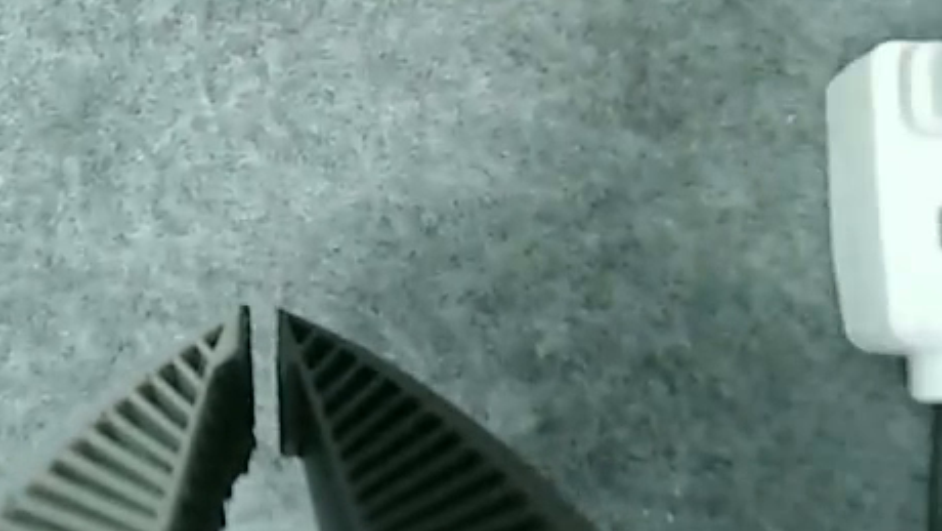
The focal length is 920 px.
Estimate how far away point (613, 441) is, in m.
0.157
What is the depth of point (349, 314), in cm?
16.7
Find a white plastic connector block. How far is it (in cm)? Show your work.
Position in the image: (920, 107)
Edges: (918, 44), (918, 398)
Size in pixels = 398 − 44 = 354 px
Physical size ≈ 5.6 cm
Distance from the camera = focal length × physical size / size in pixels = 920 × 5.6 / 354 = 14.6 cm
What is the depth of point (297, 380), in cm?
11.5
